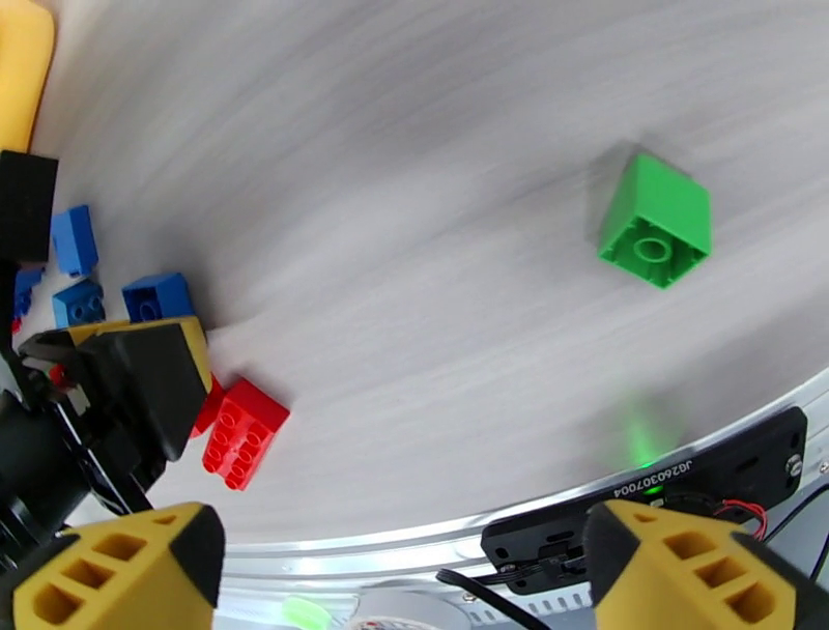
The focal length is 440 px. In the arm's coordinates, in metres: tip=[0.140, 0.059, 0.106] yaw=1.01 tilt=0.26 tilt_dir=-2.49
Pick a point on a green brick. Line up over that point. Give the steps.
Green brick: at (657, 222)
Spot straight below the gripper: (474, 352)
Offset right in the image ~ 0.058 m
Offset up in the image ~ 0.064 m
Image right, in the arm's axes = (cos(yaw), sin(yaw)) = (cos(1.01), sin(1.01)) = (0.532, 0.847)
Image up, in the arm's axes = (-sin(yaw), cos(yaw)) = (-0.847, 0.532)
Move = offset right * image right + offset up * image up = 0.058 * (0.532, 0.847) + 0.064 * (-0.847, 0.532) = (-0.023, 0.083) m
New position = tip + move = (0.140, 0.059) + (-0.023, 0.083) = (0.117, 0.142) m
Length of the move = sqrt((-0.023)**2 + 0.083**2) = 0.086 m
Already lined up (within 0.02 m)? 0.086 >= 0.02, so no
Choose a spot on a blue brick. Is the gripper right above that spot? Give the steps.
Blue brick: at (73, 237)
Spot straight below the gripper: (474, 352)
Offset right in the image ~ -0.224 m
Offset up in the image ~ 0.055 m
Image right, in the arm's axes = (cos(yaw), sin(yaw)) = (cos(1.01), sin(1.01)) = (0.532, 0.847)
Image up, in the arm's axes = (-sin(yaw), cos(yaw)) = (-0.847, 0.532)
Move = offset right * image right + offset up * image up = -0.224 * (0.532, 0.847) + 0.055 * (-0.847, 0.532) = (-0.166, -0.160) m
New position = tip + move = (0.140, 0.059) + (-0.166, -0.160) = (-0.026, -0.101) m
Length of the move = sqrt((-0.166)**2 + (-0.160)**2) = 0.231 m
Lined up (within 0.02 m)? 0.231 >= 0.02, so no
